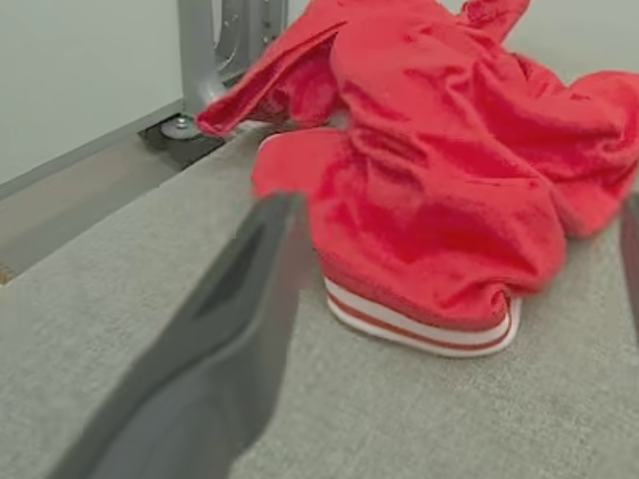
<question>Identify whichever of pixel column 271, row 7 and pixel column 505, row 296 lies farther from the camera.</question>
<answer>Pixel column 271, row 7</answer>
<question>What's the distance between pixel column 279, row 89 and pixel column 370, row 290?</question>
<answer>Approx. 0.132 meters</answer>
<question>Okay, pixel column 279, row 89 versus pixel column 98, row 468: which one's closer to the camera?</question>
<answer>Pixel column 98, row 468</answer>
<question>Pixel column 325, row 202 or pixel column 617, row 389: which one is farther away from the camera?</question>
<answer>Pixel column 325, row 202</answer>
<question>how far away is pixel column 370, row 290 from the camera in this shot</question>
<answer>Approx. 0.257 meters</answer>
